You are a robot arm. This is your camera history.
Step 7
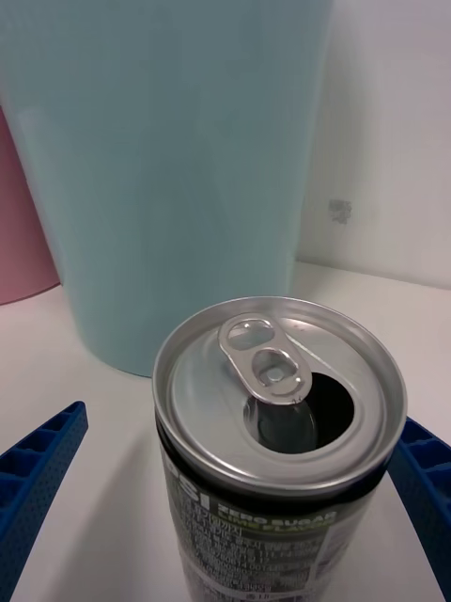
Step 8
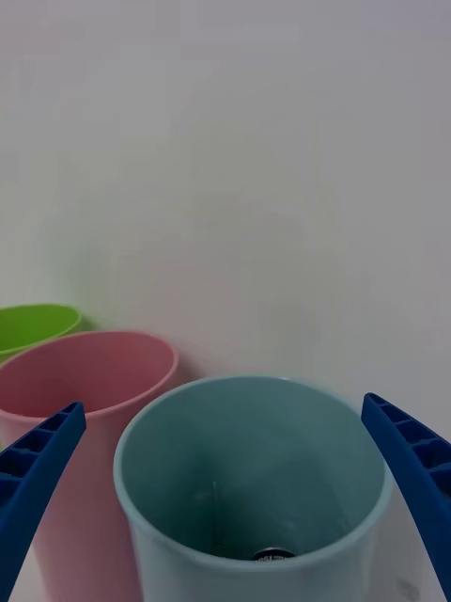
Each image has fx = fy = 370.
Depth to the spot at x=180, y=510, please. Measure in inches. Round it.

12

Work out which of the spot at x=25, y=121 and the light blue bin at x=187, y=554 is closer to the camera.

light blue bin at x=187, y=554

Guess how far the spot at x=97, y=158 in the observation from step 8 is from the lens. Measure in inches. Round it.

16

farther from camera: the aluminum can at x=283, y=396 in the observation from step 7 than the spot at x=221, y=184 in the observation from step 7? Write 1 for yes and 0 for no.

0

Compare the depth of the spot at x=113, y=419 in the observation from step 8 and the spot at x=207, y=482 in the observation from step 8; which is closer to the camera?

spot at x=113, y=419 in the observation from step 8

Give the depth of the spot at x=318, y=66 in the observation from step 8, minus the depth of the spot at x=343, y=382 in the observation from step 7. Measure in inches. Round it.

7

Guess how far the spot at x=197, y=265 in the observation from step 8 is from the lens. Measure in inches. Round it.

14

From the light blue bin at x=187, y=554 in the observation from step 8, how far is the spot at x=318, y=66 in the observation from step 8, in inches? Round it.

12

